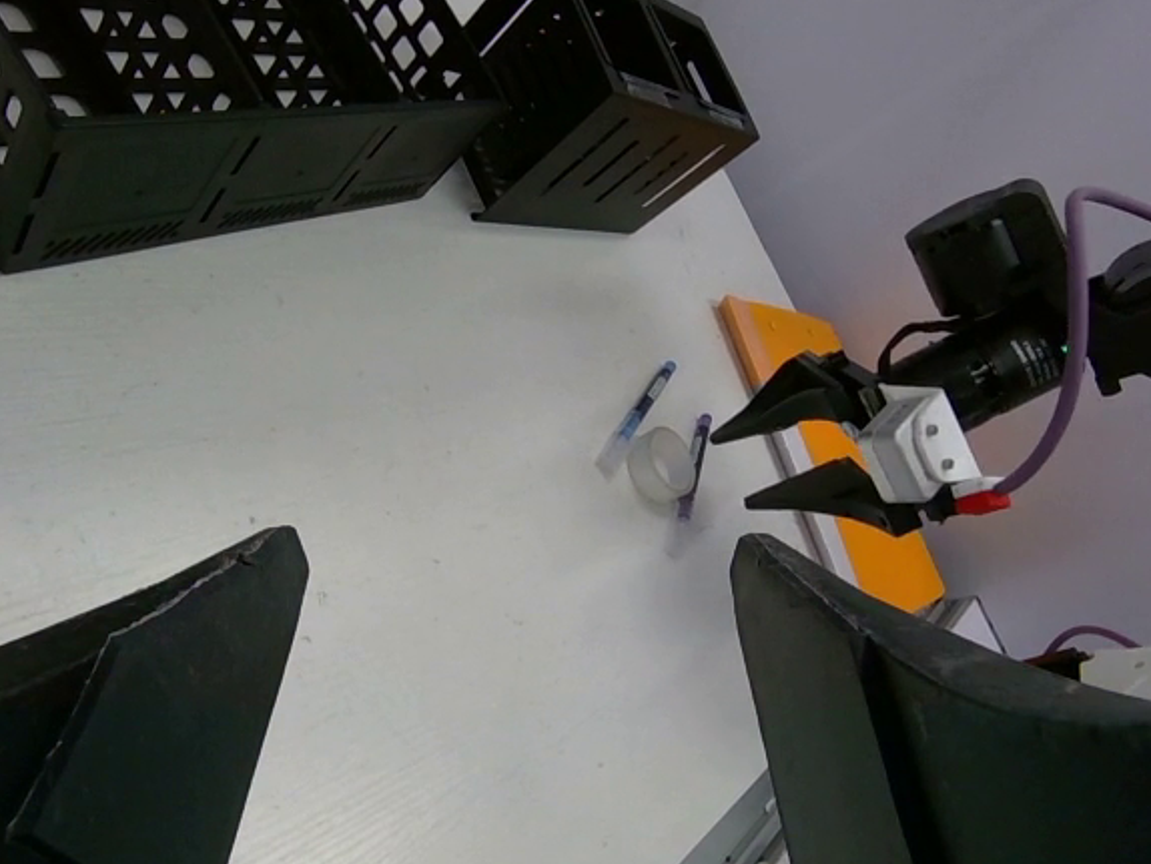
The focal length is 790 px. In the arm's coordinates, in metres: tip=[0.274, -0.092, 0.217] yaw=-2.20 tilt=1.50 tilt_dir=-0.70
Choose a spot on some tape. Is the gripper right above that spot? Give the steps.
Tape: at (662, 460)
Spot straight below the gripper: (158, 746)
Error right in the picture ~ 0.280 m
Error up in the picture ~ 0.239 m
Picture right, in the arm's axes = (cos(yaw), sin(yaw)) = (cos(-2.20), sin(-2.20)) = (-0.589, -0.808)
Picture up, in the arm's axes = (-sin(yaw), cos(yaw)) = (0.808, -0.589)
Move = error right * picture right + error up * picture up = 0.280 * (-0.589, -0.808) + 0.239 * (0.808, -0.589) = (0.028, -0.367) m
Goal = tip + move = (0.274, -0.092) + (0.028, -0.367) = (0.302, -0.459) m
Length of the move = sqrt(0.028**2 + (-0.367)**2) = 0.368 m
Lined up (within 0.02 m)? 0.368 >= 0.02, so no
